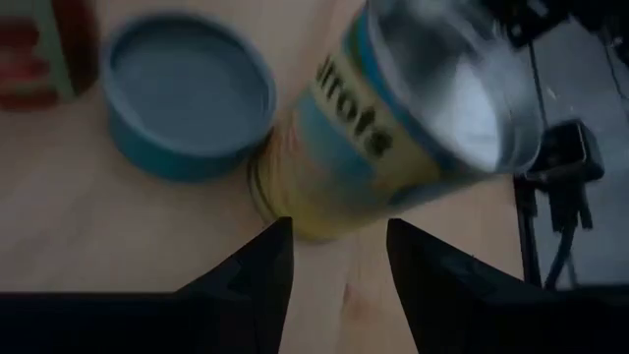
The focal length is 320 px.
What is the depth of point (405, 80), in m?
0.084
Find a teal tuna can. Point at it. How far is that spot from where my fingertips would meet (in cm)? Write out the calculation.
Where the fingertips would meet: pixel (346, 235), depth ≈ 11.0 cm
Teal tuna can: pixel (189, 85), depth ≈ 13.1 cm
Ahead = object depth − fingertip depth = 13.1 − 11.0 = 2.1 cm
Right of the fingertips ≈ -6.3 cm
Down from the fingertips ≈ -5.8 cm
Distance = √(ahead² + right² + down²) = √(2.1² + (-6.3)² + (-5.8)²) = 8.8 cm
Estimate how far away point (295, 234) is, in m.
0.158
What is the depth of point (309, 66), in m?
0.204
